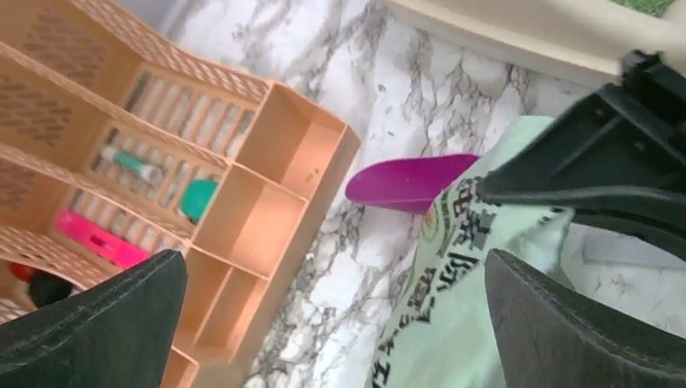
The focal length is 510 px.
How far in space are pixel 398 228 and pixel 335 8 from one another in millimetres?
265

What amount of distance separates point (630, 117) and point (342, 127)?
293mm

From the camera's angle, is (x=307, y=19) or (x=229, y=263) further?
(x=307, y=19)

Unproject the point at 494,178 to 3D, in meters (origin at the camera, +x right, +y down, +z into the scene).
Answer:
(0.081, -0.008, 0.271)

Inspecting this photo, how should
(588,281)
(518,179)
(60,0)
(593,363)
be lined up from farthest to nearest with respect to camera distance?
(60,0) > (588,281) > (518,179) > (593,363)

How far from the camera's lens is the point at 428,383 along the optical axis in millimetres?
229

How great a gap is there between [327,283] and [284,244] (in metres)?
0.055

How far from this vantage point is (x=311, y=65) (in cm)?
56.3

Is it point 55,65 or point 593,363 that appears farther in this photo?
point 55,65

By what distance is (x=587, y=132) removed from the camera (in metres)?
0.255

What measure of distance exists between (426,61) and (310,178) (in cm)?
16.7

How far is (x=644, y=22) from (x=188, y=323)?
44.7 cm

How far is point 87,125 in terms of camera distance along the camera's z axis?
1.997 ft

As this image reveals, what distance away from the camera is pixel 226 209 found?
1.535 feet

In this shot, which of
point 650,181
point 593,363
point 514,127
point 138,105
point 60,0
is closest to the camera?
point 593,363

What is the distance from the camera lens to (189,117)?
59.7cm

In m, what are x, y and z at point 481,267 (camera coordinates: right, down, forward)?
(0.067, 0.035, 0.245)

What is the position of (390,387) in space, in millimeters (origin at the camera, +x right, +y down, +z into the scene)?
(23, 92, 241)

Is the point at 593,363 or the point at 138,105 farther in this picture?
the point at 138,105

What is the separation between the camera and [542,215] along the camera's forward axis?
25.2cm

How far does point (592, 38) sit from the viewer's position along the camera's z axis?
0.366 m

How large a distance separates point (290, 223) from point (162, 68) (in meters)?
0.285

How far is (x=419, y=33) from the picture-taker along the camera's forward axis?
1.739 feet
